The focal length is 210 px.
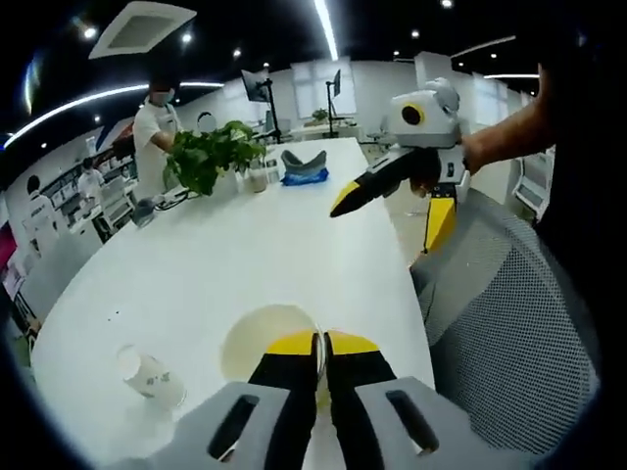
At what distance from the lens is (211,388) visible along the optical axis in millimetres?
186

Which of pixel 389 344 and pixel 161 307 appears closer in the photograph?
pixel 389 344

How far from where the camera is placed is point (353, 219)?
0.496 metres

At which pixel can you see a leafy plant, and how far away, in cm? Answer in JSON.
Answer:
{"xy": [211, 162], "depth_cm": 59.4}

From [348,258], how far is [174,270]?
394 millimetres

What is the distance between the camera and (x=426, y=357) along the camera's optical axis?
0.656ft

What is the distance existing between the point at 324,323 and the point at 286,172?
62.9 centimetres

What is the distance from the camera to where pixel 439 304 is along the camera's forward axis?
266mm

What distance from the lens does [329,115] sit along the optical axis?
8.635 ft

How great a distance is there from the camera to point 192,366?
0.686 ft

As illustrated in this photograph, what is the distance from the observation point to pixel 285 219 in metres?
0.534

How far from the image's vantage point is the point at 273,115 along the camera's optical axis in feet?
6.153

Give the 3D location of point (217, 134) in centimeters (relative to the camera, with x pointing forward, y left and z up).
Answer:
(60.0, 35.4, 34.9)

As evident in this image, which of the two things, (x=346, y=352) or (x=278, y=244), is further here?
(x=278, y=244)

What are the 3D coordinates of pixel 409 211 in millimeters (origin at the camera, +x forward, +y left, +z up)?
(2124, -996, 260)

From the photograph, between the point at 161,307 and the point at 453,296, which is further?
the point at 161,307

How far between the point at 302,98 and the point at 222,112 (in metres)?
2.223

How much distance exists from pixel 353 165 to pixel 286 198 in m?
0.404
